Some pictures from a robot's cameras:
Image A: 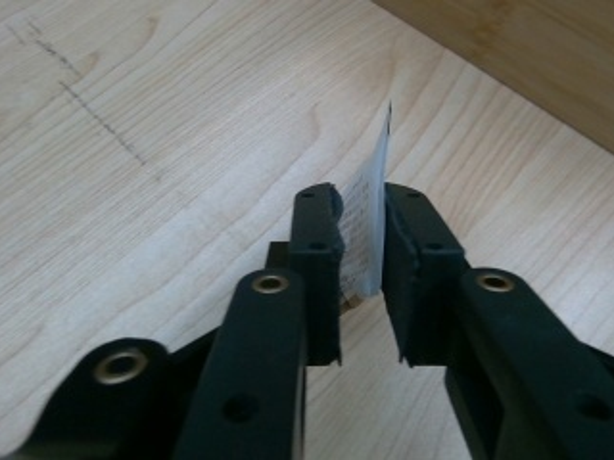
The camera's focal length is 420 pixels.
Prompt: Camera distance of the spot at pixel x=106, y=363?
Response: Approx. 0.063m.

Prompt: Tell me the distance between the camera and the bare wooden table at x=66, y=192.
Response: Approx. 0.169m.

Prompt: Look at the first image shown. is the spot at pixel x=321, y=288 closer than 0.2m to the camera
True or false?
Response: True.

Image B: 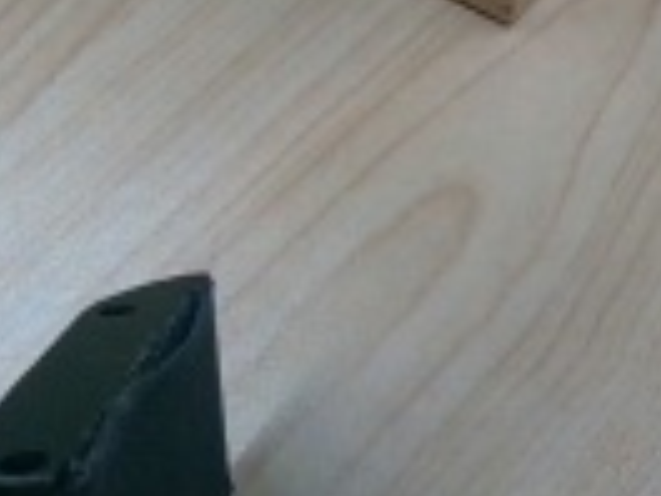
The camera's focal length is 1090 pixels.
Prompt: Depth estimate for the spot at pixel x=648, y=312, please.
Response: Approx. 0.115m.

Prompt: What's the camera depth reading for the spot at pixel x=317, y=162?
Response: Approx. 0.127m.

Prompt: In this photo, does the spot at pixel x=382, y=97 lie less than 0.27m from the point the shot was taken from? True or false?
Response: True.

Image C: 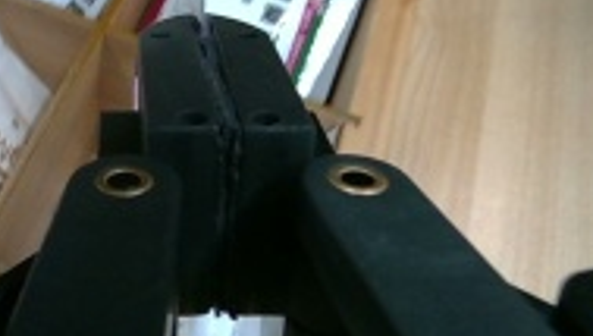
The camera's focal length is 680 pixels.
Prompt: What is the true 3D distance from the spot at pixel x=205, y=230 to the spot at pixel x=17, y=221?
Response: Approx. 0.086m.

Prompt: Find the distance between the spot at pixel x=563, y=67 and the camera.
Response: Approx. 0.323m.

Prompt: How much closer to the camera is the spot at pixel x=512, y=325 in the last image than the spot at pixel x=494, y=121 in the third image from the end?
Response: 0.121m.

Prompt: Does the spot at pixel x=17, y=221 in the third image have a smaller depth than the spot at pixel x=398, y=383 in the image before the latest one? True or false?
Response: False.

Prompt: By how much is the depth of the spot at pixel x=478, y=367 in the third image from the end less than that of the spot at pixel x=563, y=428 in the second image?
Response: 0.038m.

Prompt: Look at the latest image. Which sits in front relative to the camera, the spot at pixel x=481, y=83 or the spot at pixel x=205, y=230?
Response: The spot at pixel x=205, y=230.

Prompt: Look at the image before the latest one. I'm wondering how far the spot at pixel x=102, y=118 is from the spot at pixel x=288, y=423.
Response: Approx. 0.045m.

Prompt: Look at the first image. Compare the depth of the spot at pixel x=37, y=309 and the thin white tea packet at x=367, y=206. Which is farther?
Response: The spot at pixel x=37, y=309.

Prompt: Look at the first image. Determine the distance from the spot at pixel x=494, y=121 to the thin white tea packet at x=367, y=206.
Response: Approx. 0.107m.

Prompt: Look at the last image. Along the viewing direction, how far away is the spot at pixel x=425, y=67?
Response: Approx. 0.301m.

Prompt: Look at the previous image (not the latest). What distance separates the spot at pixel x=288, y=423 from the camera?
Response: Approx. 0.109m.

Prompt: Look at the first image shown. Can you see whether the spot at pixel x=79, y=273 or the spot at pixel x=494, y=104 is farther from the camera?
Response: The spot at pixel x=494, y=104.

